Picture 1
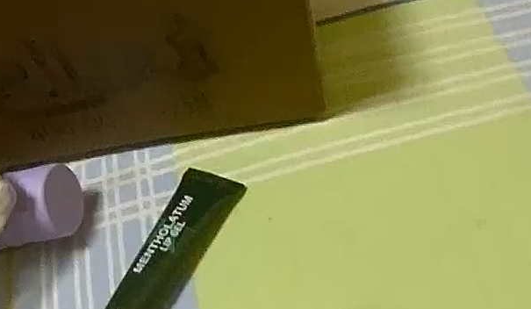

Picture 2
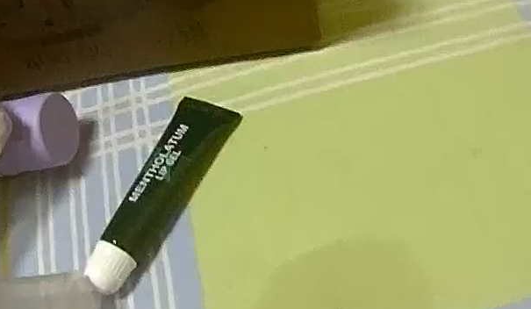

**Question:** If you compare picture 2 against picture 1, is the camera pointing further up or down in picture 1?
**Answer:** up

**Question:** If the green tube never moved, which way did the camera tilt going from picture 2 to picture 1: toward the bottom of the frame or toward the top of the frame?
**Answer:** toward the top of the frame

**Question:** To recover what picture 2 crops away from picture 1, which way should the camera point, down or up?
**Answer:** up

